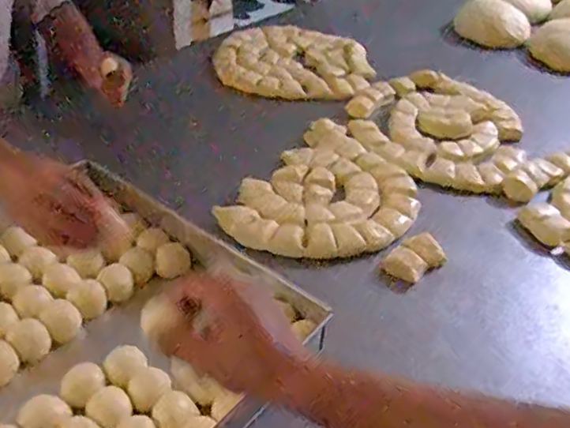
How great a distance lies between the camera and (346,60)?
1098mm

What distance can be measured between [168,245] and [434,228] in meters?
0.348

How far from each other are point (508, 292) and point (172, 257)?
40.5cm

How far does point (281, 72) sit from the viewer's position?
1.067 metres

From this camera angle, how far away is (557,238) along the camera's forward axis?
762mm

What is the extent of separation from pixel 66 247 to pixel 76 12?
49.0cm

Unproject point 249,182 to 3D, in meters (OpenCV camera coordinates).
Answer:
(-0.050, -0.045, 0.807)

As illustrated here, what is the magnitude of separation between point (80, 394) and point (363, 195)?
443mm

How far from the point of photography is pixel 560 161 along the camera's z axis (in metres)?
0.876

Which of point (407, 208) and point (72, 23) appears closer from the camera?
point (407, 208)

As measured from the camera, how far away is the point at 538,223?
30.79 inches

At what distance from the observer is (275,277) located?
0.622 meters

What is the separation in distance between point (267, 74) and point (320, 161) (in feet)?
0.892

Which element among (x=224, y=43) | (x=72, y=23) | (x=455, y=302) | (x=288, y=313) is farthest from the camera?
(x=224, y=43)

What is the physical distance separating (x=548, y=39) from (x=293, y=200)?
0.875m

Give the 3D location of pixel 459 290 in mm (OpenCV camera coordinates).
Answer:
(211, 92, 702)

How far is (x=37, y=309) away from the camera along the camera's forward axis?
24.68 inches

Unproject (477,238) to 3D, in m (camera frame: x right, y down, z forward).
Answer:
(0.252, 0.033, 0.759)

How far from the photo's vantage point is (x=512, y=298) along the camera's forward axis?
69.2cm

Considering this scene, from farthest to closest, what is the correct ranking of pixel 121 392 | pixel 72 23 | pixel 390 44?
pixel 390 44 → pixel 72 23 → pixel 121 392

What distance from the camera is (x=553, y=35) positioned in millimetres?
1306

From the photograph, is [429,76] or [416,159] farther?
[429,76]

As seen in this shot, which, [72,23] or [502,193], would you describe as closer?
[502,193]
